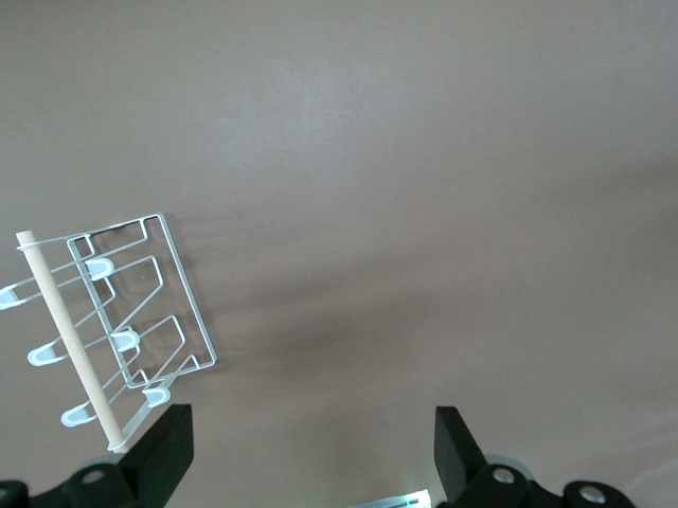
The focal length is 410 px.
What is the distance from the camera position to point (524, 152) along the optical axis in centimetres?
56.1

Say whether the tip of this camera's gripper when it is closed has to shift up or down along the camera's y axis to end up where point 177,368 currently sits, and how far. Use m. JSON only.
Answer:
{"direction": "down", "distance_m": 0.098}

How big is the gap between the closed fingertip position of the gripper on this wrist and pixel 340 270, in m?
0.42

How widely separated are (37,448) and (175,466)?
2.153 ft

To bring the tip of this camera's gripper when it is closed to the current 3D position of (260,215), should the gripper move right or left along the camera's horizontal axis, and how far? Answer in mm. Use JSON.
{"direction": "left", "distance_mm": 102}

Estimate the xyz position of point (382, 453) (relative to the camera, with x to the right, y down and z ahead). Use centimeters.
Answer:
(6.4, 30.5, 63.9)

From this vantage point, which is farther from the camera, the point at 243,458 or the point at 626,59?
the point at 243,458

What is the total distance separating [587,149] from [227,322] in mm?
560

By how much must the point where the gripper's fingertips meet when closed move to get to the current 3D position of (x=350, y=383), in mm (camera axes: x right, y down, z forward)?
(22, 125, 450)

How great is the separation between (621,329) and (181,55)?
735 millimetres

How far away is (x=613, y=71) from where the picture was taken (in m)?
0.55

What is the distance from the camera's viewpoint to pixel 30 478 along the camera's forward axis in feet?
2.03

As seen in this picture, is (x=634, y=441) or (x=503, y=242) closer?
(x=503, y=242)

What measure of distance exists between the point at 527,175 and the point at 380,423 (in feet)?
1.39

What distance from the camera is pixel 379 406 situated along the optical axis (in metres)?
0.62

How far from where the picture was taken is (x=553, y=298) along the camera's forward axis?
604 mm

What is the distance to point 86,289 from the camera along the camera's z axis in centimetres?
56.2

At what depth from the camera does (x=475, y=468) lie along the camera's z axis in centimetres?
11.4

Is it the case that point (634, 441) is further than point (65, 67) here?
Yes

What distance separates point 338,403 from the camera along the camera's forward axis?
0.62 metres

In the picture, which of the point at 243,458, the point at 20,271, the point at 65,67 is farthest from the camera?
the point at 243,458

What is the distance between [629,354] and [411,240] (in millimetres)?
390

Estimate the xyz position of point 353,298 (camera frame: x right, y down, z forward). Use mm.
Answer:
(16, 58, 589)

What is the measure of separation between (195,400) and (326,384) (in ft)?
0.65

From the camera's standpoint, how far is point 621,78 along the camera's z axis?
54.8cm

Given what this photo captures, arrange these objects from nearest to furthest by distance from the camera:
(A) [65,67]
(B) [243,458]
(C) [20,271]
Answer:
1. (A) [65,67]
2. (C) [20,271]
3. (B) [243,458]

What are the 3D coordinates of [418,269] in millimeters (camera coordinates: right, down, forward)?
(109, 15, 586)
